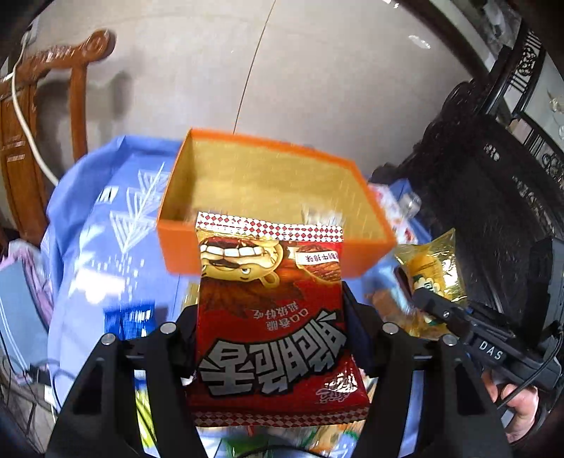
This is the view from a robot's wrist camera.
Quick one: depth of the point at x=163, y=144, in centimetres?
40.7
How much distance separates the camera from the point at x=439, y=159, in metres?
0.482
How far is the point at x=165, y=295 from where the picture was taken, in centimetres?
26.2
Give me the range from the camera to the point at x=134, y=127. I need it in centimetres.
39.7
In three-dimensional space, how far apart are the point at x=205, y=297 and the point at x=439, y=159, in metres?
0.684
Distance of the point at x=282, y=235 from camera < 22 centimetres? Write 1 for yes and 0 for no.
1
